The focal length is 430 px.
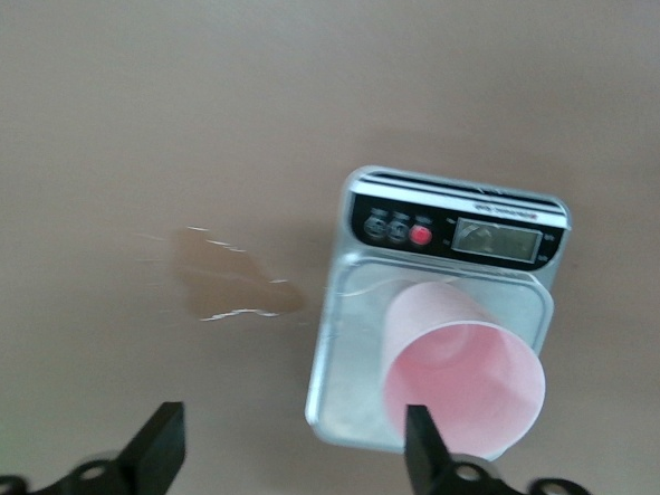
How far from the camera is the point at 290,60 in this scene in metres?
0.272

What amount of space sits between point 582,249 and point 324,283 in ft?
0.601

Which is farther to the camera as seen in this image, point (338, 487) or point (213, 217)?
point (338, 487)

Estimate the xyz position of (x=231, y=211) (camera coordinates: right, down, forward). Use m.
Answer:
(-0.069, -0.025, 0.304)

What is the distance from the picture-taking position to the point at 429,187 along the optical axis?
0.883 ft

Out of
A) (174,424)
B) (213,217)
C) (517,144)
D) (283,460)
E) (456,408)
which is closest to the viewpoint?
(174,424)

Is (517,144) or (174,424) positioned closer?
(174,424)

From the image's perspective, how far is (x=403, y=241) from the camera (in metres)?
0.278

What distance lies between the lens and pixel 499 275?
0.282m

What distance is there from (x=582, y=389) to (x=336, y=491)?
22.4 cm

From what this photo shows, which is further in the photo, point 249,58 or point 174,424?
point 249,58

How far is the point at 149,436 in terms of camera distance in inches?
4.94

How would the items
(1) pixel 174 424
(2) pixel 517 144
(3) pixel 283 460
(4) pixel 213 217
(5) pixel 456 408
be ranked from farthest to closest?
1. (3) pixel 283 460
2. (4) pixel 213 217
3. (2) pixel 517 144
4. (5) pixel 456 408
5. (1) pixel 174 424

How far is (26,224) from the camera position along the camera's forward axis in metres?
0.311

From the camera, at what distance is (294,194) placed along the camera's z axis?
0.299 meters

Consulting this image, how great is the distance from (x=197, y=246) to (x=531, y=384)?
0.762 feet

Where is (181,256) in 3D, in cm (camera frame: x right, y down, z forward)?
(-10.9, 0.7, 31.5)

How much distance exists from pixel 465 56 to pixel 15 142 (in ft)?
0.998

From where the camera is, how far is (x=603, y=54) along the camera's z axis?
26.5 cm

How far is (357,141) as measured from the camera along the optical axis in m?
0.287

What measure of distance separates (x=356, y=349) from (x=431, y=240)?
0.090 m

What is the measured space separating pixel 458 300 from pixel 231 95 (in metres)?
0.191

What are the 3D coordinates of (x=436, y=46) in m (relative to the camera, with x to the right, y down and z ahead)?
(0.065, -0.123, 0.267)
